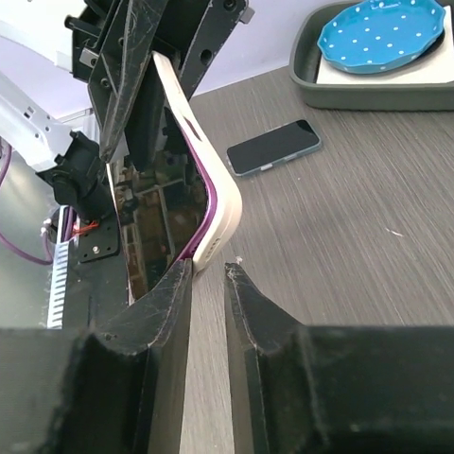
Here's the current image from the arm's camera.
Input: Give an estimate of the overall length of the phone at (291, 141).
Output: 15.0 centimetres
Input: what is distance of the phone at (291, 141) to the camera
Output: 60.6 centimetres
